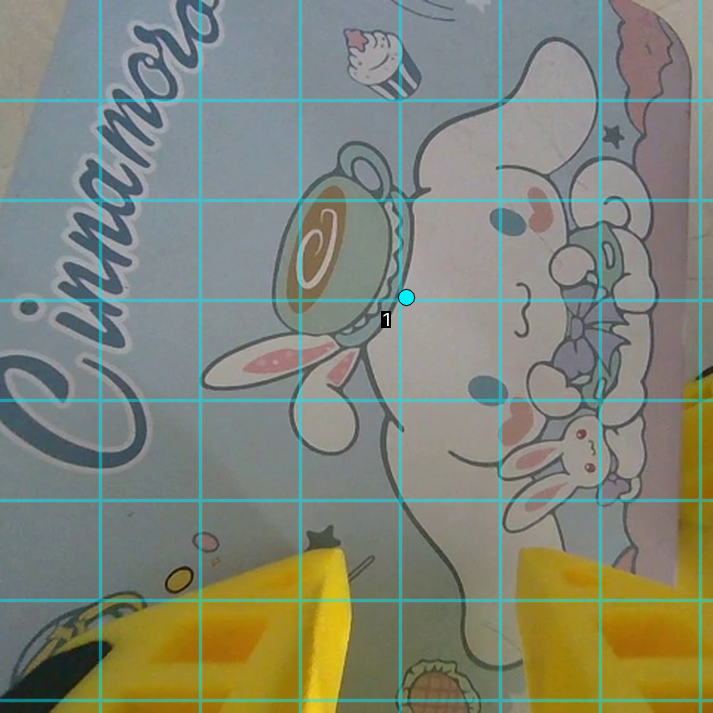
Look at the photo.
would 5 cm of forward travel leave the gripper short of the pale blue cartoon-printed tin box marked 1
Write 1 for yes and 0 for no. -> 0
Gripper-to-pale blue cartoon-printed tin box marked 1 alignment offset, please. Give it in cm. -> 0.4 cm left and 3.5 cm up should do it.
